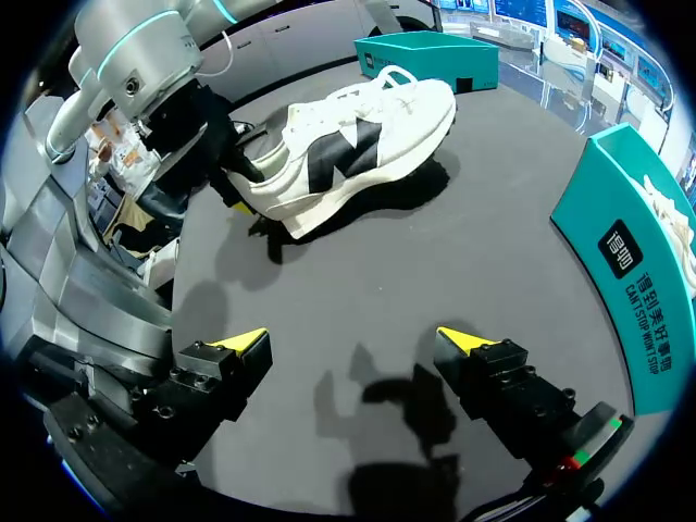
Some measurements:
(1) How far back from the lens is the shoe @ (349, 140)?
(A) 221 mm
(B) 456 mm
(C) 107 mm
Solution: (A)
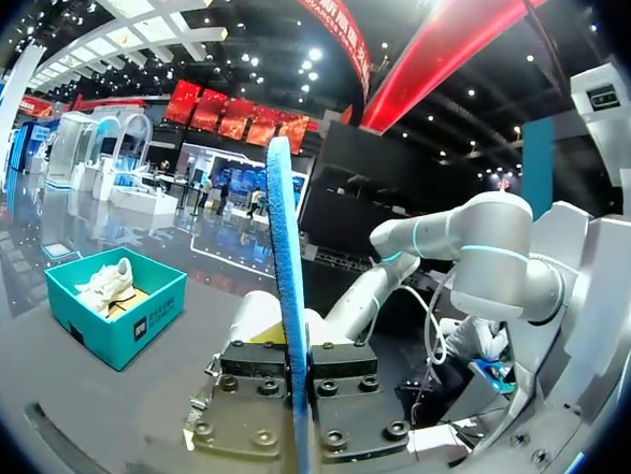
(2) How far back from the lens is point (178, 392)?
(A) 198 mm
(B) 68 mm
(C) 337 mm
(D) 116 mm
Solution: (C)
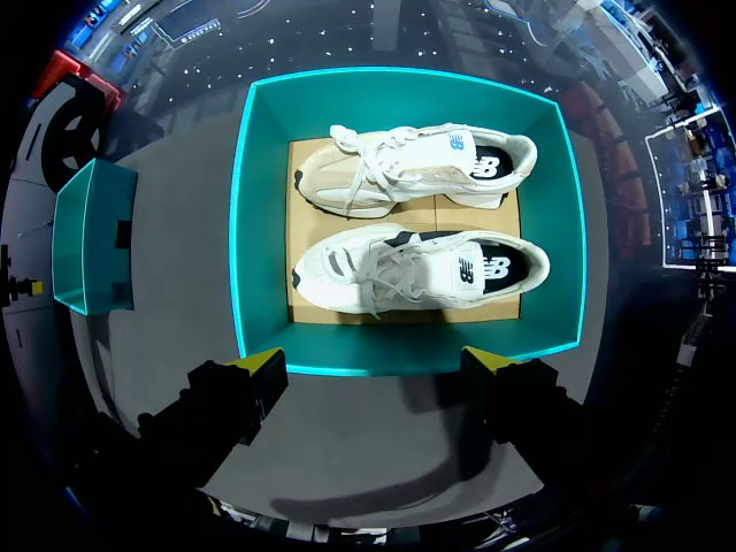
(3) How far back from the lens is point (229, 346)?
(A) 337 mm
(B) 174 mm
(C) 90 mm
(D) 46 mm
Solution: (A)
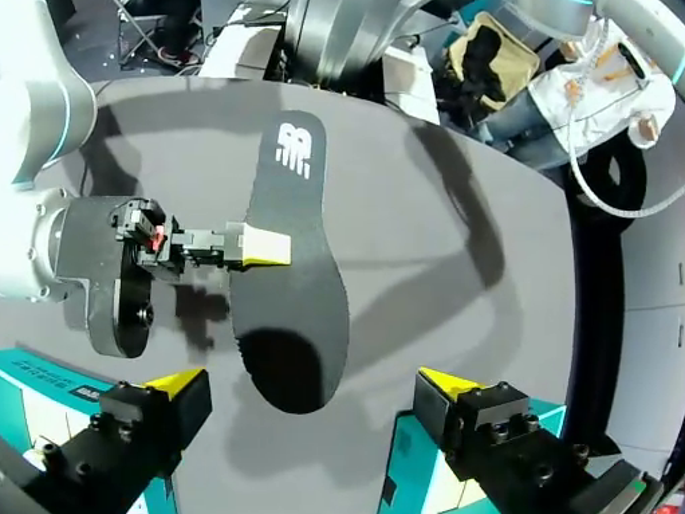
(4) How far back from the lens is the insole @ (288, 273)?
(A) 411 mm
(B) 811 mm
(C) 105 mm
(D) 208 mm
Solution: (D)
